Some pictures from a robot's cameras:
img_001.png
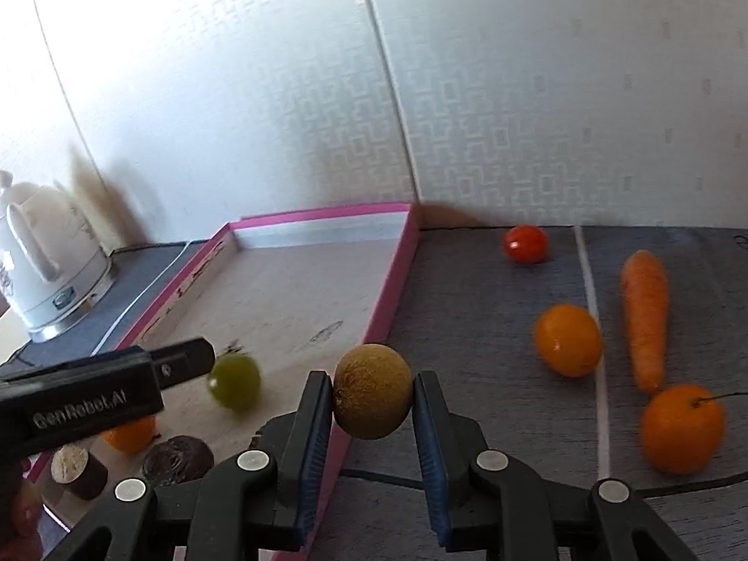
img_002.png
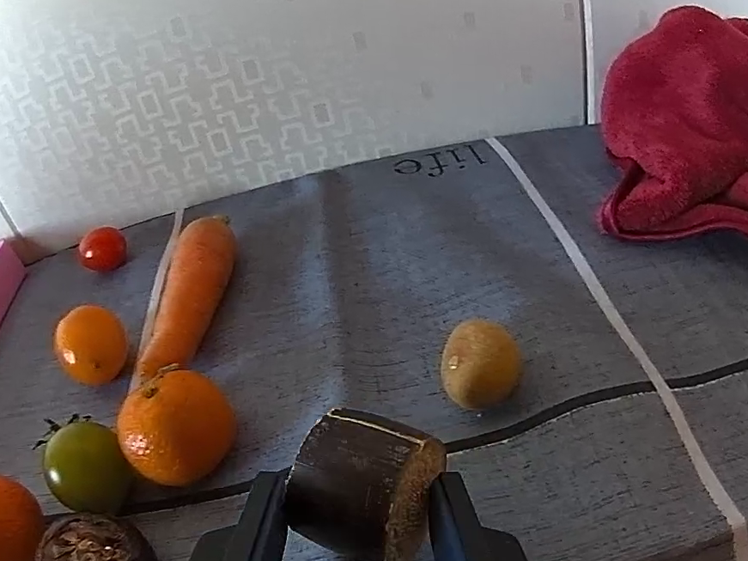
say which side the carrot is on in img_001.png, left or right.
right
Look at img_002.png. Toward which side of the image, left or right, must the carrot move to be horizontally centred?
right
